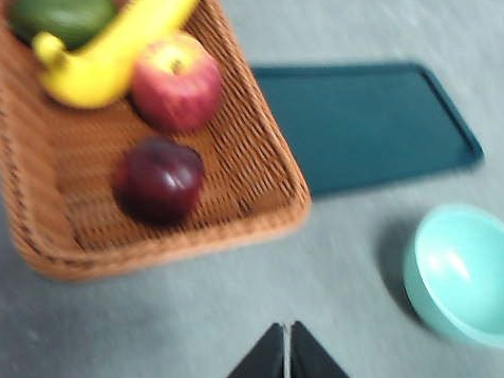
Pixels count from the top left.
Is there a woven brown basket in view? Yes, there is.
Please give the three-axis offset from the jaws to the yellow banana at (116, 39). 0.137 metres left, 0.072 metres up, 0.304 metres forward
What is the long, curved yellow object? It is a banana.
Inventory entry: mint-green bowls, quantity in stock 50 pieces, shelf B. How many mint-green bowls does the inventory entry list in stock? 50 pieces
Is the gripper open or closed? The gripper looks nearly closed, with only a narrow gap between its tips.
